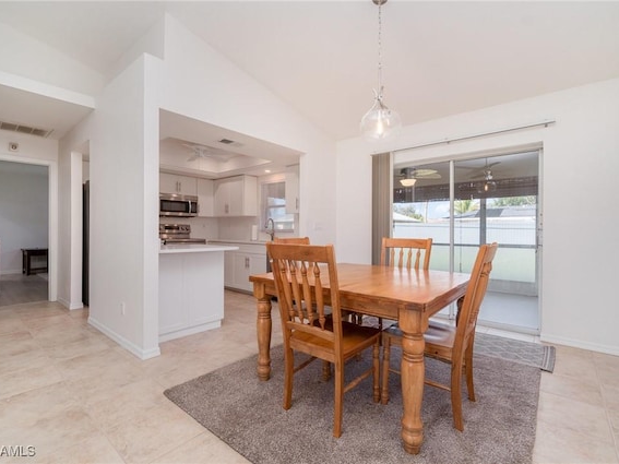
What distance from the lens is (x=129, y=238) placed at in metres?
2.83

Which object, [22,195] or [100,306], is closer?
[100,306]

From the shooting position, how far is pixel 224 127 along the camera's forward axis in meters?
3.23

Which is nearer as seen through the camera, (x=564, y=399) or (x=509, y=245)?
(x=564, y=399)

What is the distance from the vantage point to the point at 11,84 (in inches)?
114

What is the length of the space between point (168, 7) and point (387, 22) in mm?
1854

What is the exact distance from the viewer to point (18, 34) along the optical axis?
3071mm

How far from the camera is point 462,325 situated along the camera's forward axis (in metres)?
1.69

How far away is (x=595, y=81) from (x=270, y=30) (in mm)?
2992

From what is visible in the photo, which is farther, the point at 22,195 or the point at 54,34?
the point at 22,195

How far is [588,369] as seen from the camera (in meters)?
2.49

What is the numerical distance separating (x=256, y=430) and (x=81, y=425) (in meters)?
0.98

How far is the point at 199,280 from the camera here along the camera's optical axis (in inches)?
134

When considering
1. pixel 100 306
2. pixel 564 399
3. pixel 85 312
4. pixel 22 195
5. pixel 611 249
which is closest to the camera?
pixel 564 399

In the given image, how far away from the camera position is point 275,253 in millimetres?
1745

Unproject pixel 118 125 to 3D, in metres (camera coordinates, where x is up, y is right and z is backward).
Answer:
(1.02, -1.82, -3.01)

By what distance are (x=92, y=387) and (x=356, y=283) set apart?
1949mm

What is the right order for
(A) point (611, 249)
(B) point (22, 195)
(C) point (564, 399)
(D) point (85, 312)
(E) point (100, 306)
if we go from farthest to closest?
(B) point (22, 195) > (D) point (85, 312) > (E) point (100, 306) > (A) point (611, 249) > (C) point (564, 399)

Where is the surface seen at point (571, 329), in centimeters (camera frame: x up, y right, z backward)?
(-93, 251, -303)

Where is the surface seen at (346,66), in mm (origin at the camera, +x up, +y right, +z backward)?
(1671, 373, -3187)

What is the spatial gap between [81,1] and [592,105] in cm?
461

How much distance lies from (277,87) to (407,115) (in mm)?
1598

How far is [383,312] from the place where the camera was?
66.0 inches
